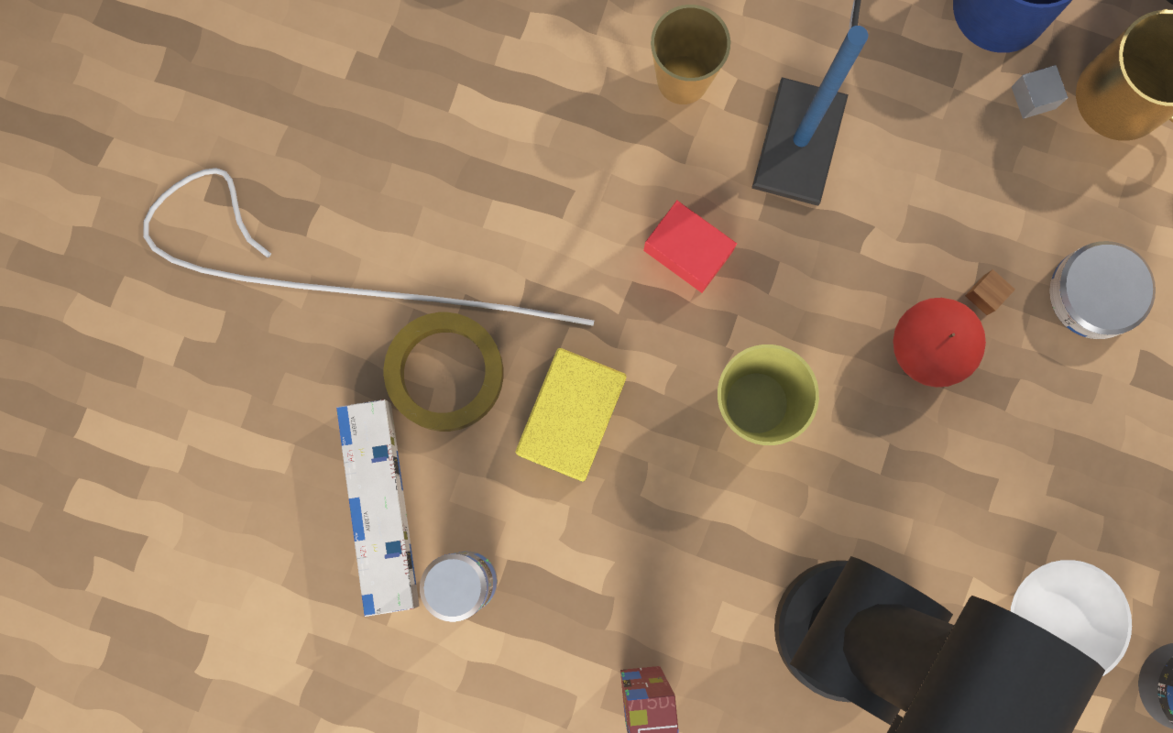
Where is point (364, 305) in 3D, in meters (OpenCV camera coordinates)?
(-0.203, -0.056, 1.190)

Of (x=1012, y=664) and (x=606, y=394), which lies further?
(x=606, y=394)

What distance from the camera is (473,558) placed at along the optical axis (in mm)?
1051

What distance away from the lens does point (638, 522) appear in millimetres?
1165

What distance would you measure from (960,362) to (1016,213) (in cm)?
17.8

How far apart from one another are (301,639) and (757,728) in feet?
1.346

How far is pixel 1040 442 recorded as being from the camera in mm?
1173

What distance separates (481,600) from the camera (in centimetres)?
102.7

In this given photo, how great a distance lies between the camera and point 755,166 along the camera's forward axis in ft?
3.955

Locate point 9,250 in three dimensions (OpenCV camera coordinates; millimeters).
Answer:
(-531, -107, 1197)

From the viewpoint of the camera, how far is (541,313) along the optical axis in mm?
1183

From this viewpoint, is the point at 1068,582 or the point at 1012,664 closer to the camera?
the point at 1012,664

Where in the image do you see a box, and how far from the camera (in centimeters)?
(378,508), 112.9 centimeters

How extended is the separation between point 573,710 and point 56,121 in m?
0.720

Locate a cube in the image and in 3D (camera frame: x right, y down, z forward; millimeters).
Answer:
[1039, 92], at (411, -249, 1180)

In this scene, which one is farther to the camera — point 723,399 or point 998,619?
point 723,399

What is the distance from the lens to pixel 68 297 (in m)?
1.191

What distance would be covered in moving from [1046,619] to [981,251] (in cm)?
33.6

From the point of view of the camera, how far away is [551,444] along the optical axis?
1.148 m
